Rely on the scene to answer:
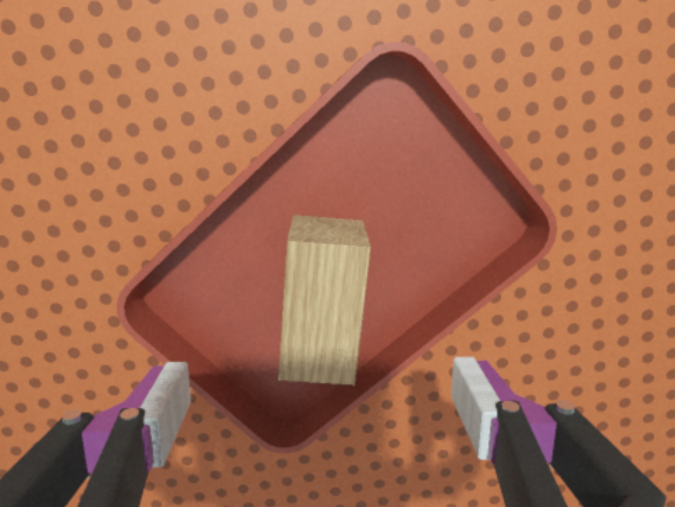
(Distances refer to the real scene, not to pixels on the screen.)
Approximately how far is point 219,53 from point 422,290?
147 mm

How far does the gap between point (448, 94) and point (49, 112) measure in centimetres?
17.7

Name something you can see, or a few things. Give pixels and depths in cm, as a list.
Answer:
- block (323, 300): 20.4 cm
- tray (411, 211): 23.7 cm

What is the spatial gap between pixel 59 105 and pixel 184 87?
0.057 meters

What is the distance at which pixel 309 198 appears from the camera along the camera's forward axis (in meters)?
0.233

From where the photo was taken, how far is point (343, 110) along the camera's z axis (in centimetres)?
22.1

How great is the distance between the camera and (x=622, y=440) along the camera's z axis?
287 millimetres

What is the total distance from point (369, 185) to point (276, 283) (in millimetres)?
67

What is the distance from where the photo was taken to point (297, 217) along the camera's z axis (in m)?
0.230

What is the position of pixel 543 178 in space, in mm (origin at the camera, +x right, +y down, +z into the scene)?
(99, -36, 236)

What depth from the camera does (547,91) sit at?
223 millimetres

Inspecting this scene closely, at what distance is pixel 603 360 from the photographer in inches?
10.61

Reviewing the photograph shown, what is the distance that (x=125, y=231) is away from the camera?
0.784ft

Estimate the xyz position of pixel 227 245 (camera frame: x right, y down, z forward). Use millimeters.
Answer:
(-54, -4, 240)

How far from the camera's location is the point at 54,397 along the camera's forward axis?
26.8cm
